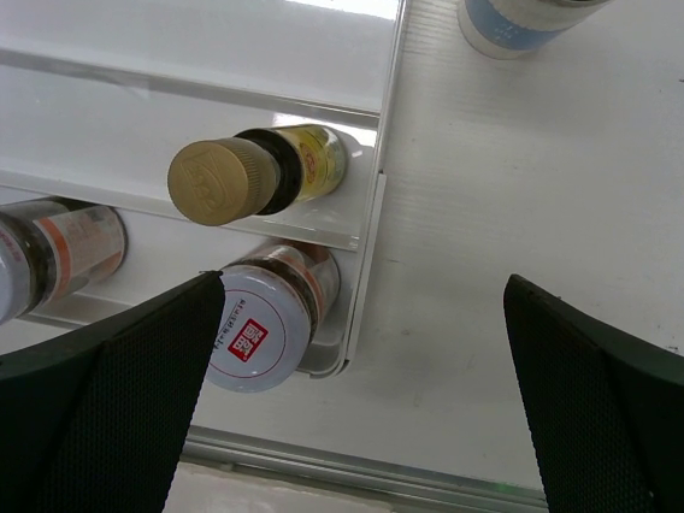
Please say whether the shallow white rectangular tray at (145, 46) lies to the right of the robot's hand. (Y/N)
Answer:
N
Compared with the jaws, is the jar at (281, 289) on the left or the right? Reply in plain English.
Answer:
Should be left.
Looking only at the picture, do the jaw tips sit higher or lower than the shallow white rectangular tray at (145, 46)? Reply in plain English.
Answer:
In the picture, the jaw tips appear lower than the shallow white rectangular tray at (145, 46).
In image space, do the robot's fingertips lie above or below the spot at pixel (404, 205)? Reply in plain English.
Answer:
The robot's fingertips appear below the spot at pixel (404, 205) in the image.
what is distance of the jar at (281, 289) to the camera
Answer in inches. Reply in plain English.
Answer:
The depth is 8.6 inches.
